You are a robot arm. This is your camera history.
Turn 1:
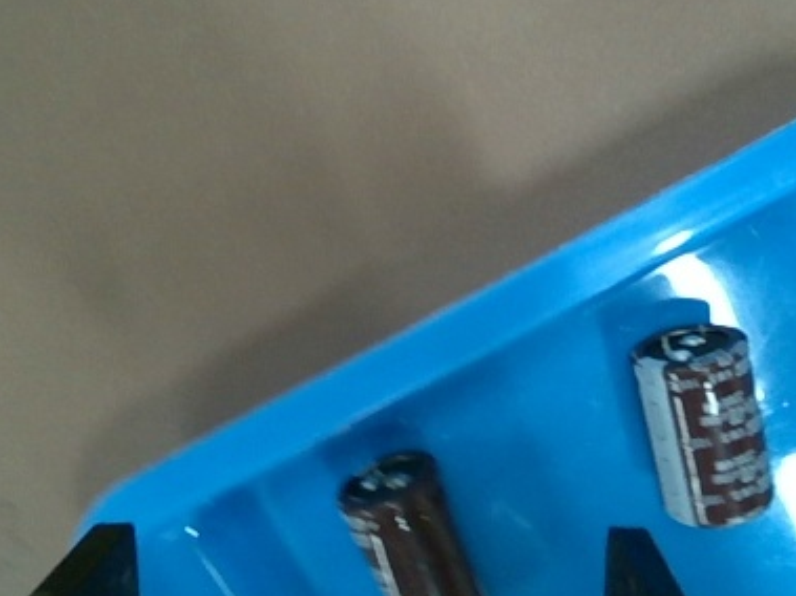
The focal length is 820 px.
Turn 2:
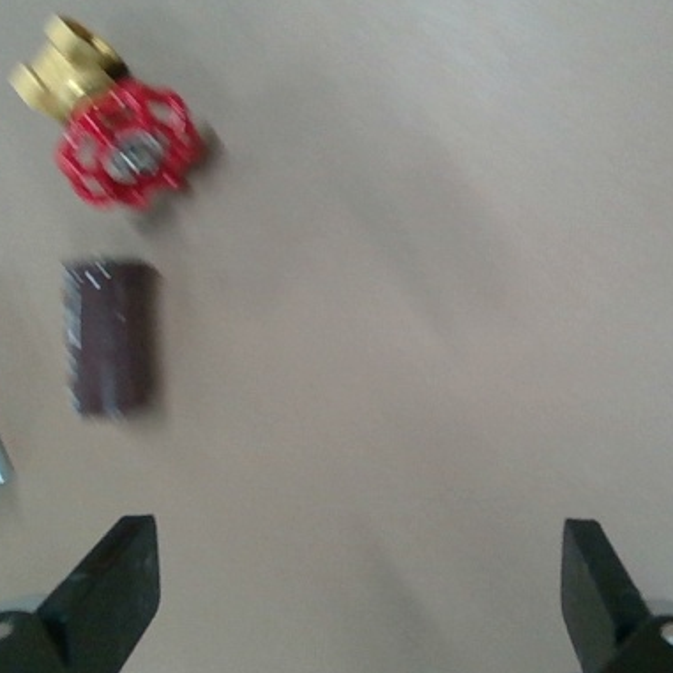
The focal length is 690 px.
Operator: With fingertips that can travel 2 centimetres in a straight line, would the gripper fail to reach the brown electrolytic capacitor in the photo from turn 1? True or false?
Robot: True.
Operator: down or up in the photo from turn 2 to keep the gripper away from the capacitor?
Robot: Down.
